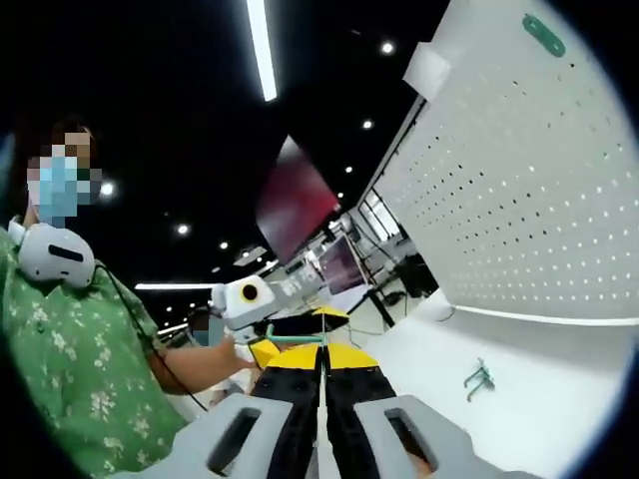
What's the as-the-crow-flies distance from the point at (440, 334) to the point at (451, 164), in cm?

About 36.3 centimeters.

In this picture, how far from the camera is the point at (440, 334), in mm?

About 397 millimeters.

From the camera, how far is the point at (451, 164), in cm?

About 24.8 centimeters.

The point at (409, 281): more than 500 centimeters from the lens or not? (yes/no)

No.

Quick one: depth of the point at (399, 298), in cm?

About 310.5 centimeters.

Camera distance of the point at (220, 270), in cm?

About 529.1 centimeters.

